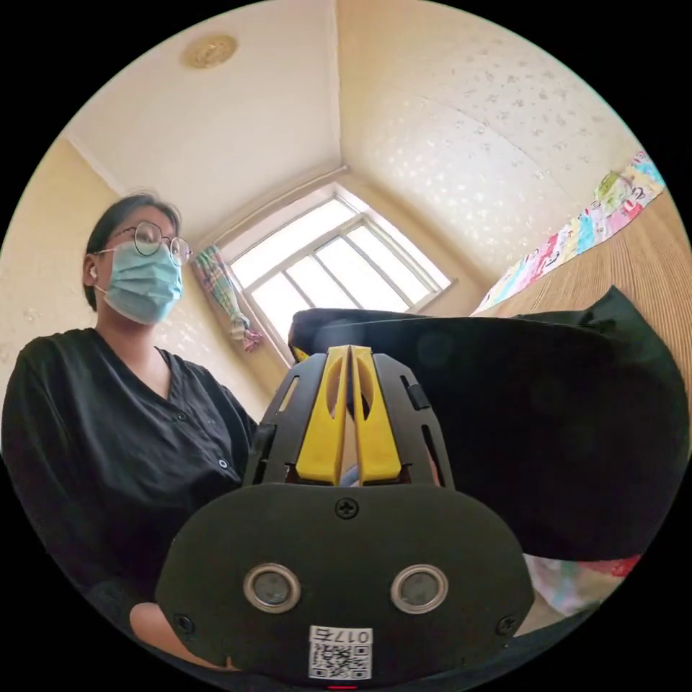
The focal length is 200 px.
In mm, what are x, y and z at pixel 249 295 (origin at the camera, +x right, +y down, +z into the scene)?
(-1215, -728, 2403)

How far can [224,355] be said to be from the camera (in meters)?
1.749

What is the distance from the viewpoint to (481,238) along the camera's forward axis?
1620 mm

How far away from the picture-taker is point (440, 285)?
2.225 metres

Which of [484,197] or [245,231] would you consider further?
[245,231]

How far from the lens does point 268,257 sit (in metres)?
2.544

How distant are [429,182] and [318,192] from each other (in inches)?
65.72

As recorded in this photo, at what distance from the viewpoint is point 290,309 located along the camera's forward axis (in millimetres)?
2372

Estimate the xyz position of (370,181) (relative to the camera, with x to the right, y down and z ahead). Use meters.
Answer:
(0.396, -2.433, 2.273)

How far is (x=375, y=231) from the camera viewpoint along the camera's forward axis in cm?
249.5

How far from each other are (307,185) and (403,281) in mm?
2059

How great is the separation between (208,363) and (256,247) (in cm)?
201.7

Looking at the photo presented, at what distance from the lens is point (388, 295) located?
7.681 feet

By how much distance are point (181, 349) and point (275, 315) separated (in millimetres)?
1338

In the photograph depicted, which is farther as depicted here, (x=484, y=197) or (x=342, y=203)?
(x=342, y=203)

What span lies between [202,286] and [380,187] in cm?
269.8

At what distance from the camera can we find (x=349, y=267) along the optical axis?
244.5cm

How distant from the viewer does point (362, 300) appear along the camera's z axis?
234.7 centimetres

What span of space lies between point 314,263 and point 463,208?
6.170 ft

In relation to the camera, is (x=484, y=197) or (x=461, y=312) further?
(x=461, y=312)

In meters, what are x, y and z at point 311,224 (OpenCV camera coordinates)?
(-0.469, -1.867, 2.612)
